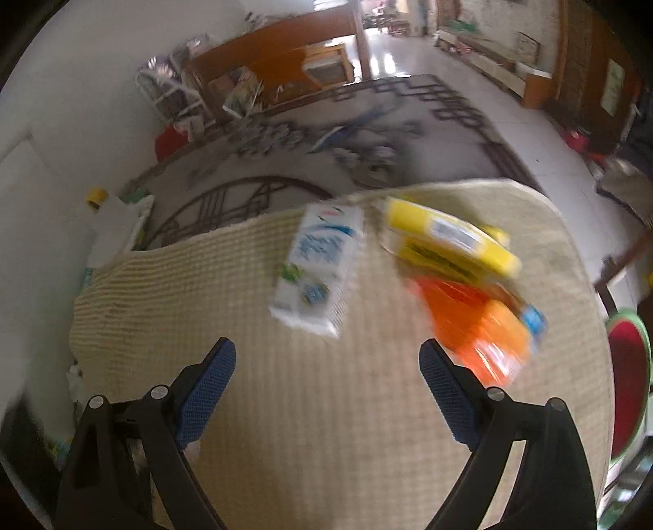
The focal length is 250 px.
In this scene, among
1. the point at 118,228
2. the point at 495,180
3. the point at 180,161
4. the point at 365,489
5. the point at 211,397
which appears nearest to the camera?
the point at 211,397

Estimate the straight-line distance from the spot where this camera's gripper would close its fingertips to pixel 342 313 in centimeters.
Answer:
8.9

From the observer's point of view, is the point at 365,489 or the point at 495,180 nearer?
the point at 365,489

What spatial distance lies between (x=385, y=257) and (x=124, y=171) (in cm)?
83.9

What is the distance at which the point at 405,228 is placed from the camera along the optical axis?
19.1 centimetres

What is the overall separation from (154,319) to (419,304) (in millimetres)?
317

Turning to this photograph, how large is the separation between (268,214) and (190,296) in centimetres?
13.8

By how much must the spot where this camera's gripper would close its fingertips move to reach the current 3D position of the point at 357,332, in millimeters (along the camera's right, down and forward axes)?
(25, 12, 77)

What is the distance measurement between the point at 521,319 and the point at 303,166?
30.9 centimetres

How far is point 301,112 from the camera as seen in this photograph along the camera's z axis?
0.399 meters

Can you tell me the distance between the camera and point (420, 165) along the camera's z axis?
27.0 cm

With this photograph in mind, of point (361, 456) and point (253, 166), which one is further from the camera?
point (253, 166)

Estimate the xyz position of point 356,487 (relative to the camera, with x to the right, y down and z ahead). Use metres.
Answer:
(0.024, 0.173, 0.148)

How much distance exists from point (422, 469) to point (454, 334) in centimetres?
11.5

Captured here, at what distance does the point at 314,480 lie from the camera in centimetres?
15.8

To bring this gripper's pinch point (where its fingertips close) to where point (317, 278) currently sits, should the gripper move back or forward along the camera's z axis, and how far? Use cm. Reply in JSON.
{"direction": "forward", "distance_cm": 6.5}

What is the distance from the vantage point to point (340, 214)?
216mm

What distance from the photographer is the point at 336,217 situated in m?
0.216

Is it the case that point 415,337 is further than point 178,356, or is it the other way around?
point 178,356

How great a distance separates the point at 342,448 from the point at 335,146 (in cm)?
35.7

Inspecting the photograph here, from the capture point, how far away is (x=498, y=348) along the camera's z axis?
0.413ft

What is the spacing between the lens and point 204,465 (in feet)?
0.589

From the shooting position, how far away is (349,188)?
279mm

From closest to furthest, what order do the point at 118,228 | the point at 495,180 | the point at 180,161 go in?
the point at 495,180
the point at 118,228
the point at 180,161

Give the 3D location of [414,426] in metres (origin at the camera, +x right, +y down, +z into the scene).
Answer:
(0.068, 0.118, 0.161)

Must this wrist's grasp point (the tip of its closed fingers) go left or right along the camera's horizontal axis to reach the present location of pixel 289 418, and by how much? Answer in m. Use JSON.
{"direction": "left", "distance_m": 0.033}

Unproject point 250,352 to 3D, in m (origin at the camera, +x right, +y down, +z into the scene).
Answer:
(-0.073, 0.074, 0.223)
